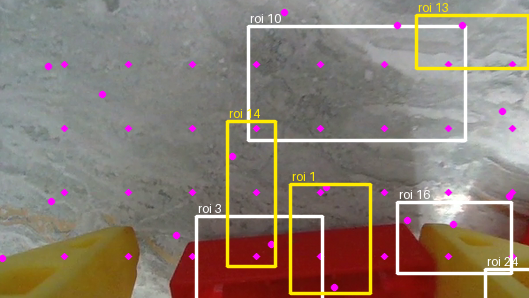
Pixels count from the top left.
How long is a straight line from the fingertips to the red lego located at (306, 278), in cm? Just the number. 1.3
